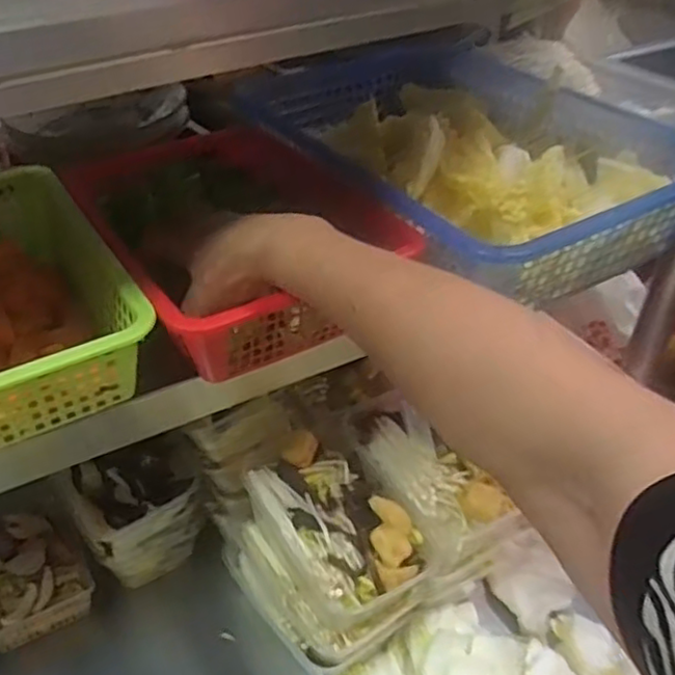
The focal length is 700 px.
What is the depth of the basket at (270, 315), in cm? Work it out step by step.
Edges: (62, 174), (424, 247)
Physical size ≈ 28.8 cm
Size in the image = √((424 - 62)² + (247 - 174)²) = 369 px
Depth = focal length · physical size / size in the image = 700 · 28.8 / 369 = 54.6 cm
